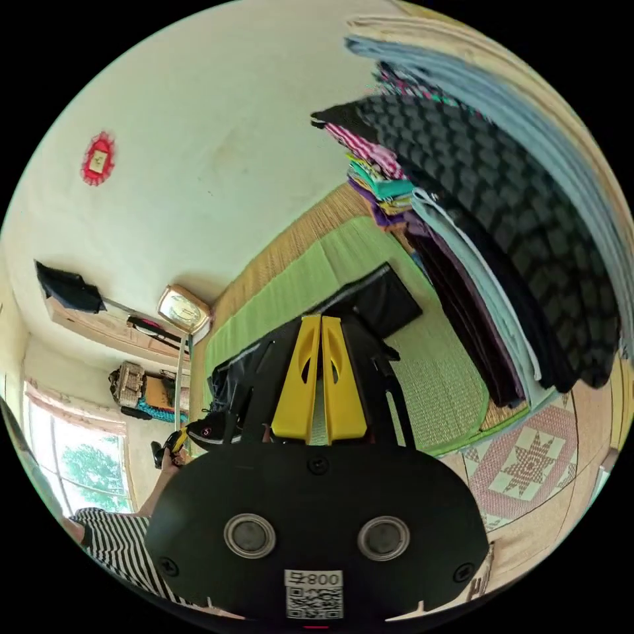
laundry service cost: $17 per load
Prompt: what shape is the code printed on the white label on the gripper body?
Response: square

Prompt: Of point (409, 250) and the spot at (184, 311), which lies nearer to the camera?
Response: Point (409, 250)

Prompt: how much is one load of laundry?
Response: $17

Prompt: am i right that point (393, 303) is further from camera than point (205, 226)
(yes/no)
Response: No

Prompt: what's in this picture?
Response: A fisheye view of a room with a black and yellow gripper in front of a green woven mat, with folded fabrics stacked at the right.

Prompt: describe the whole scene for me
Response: A black gripper with yellow fingers points at a green and tan woven mat with a dark garment lying on it. Folded fabrics are piled on the right, and a red frilly decoration hangs on the pale wall. At the lower left, there's a bright window and someone in a black and white striped top.

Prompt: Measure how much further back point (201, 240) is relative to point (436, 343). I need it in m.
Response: Approximately 0.358 m

